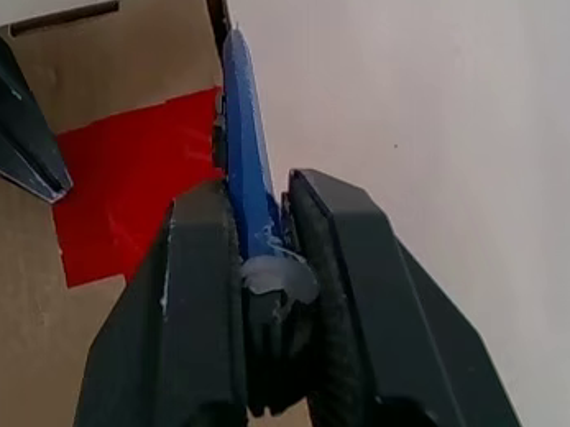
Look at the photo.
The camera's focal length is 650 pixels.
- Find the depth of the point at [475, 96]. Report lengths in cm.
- 24.8cm
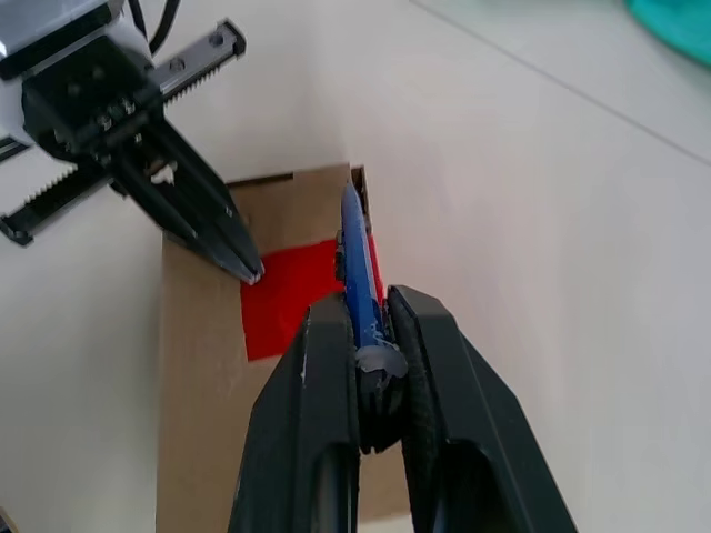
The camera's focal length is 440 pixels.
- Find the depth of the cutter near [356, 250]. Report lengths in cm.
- 10.3cm
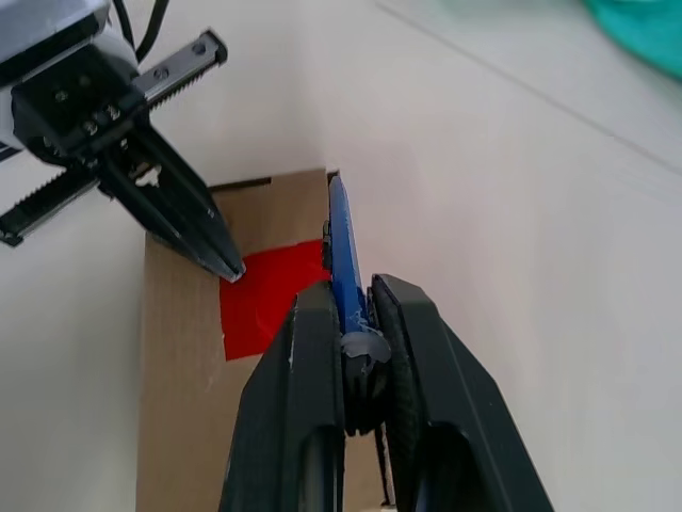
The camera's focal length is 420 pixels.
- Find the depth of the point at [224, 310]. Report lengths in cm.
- 17.7cm
